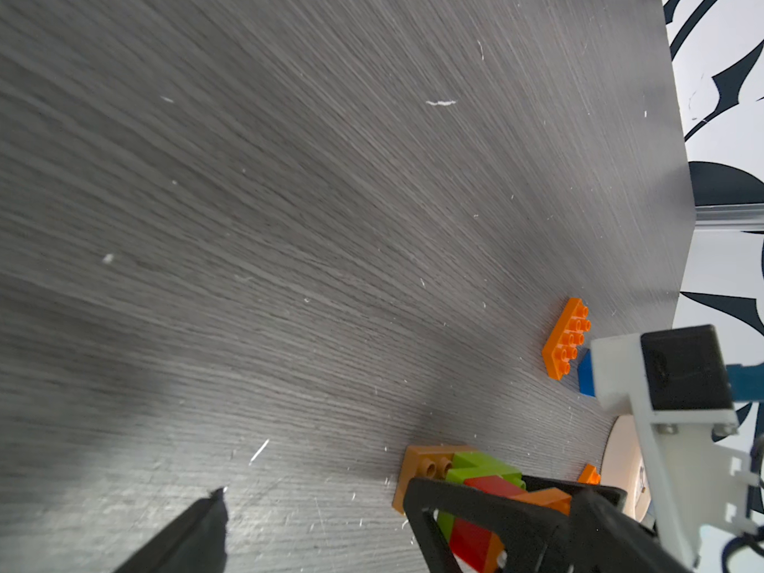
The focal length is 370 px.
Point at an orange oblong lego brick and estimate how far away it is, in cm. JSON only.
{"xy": [568, 333], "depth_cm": 31.7}
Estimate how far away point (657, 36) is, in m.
0.430
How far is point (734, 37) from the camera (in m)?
0.473
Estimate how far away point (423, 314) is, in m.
0.201
